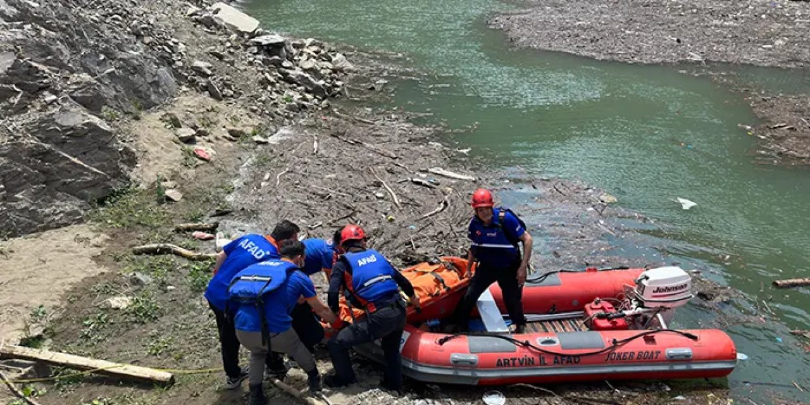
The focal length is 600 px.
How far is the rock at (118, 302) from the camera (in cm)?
676.6
